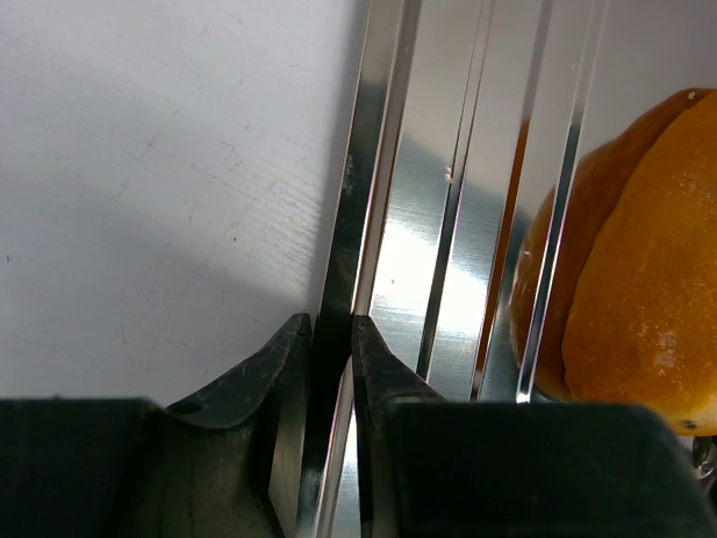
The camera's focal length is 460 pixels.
How big is the depth gap between pixel <322, 506> and pixel <135, 62>?
A: 0.015 m B: 0.029 m
B: 0.029 m
At what distance from the camera does pixel <585, 265> appear?
A: 0.044 m B: 0.336 m C: 0.087 m D: 0.171 m
D: 0.171 m
Pixel <249, 504> or pixel <100, 90>: which one is nearer the camera?
A: pixel <249, 504> B: pixel <100, 90>
A: pixel <249, 504>
